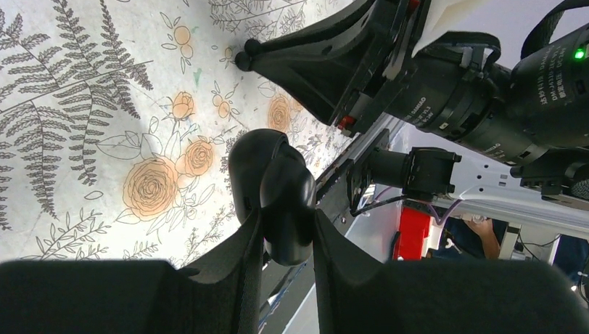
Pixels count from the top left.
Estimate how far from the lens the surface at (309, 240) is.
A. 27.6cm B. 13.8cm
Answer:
B
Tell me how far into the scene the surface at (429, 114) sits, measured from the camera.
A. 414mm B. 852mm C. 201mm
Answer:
C
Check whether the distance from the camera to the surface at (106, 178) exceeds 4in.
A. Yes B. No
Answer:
A
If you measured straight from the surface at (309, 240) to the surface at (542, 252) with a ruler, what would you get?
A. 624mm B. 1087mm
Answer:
B
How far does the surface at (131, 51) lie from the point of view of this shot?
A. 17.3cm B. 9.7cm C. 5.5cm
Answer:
A
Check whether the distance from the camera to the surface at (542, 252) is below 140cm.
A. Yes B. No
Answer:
A
